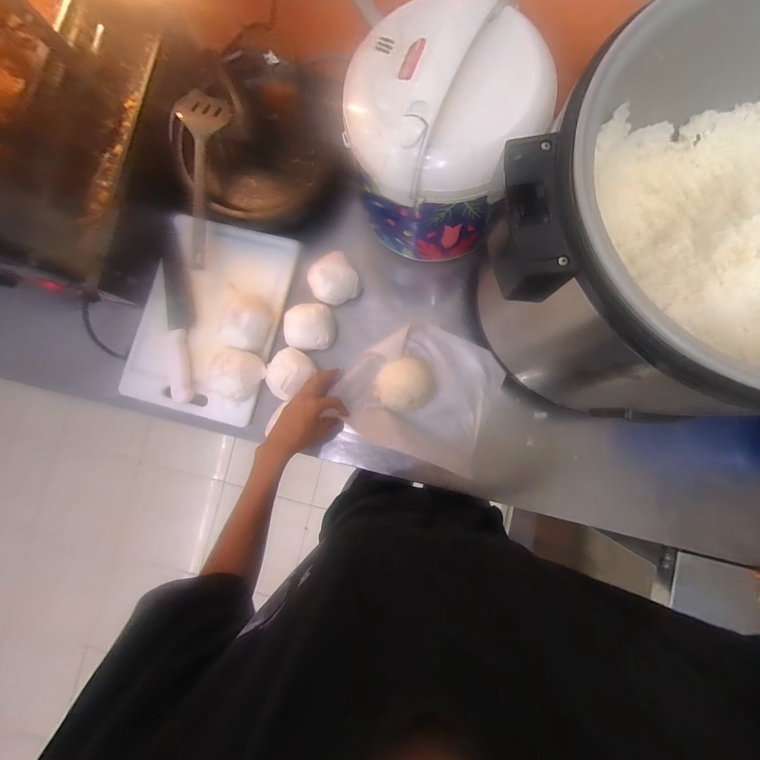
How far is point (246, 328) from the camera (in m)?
0.539
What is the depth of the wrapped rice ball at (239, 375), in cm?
56.0
